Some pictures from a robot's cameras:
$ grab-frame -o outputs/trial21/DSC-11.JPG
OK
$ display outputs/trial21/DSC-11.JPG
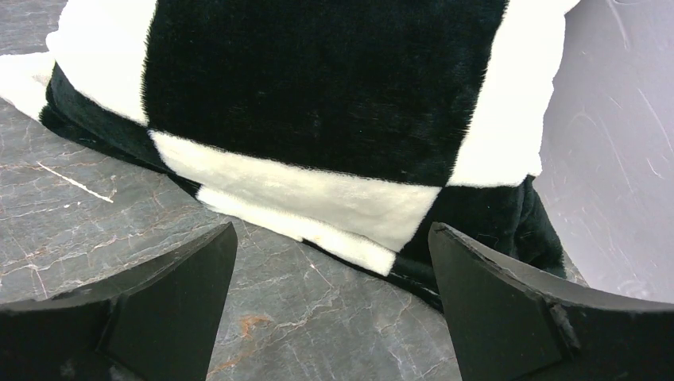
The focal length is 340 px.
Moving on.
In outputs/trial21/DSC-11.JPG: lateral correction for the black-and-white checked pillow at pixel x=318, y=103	left 0.7 cm
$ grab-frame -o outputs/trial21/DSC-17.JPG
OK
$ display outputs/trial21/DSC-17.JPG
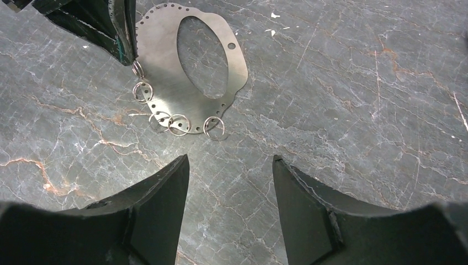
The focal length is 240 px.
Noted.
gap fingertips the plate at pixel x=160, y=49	18.7 cm
